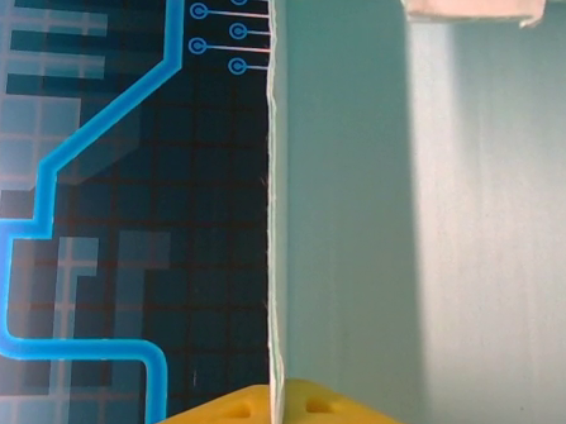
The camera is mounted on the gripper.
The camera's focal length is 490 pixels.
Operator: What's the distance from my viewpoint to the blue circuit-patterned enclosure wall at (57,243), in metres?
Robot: 0.426
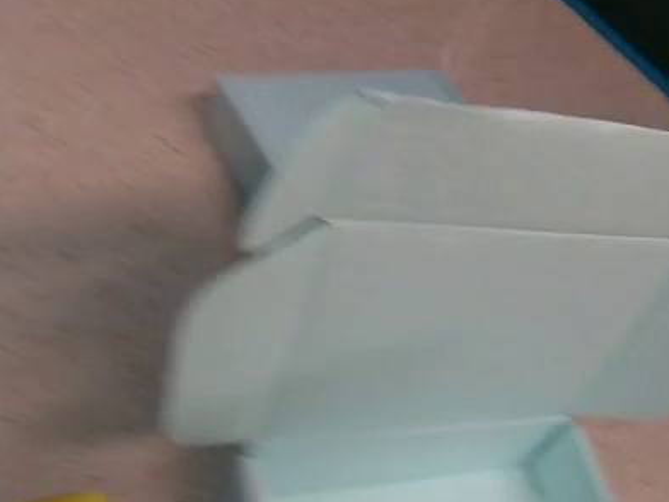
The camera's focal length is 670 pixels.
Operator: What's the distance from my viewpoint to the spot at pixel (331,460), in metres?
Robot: 0.257
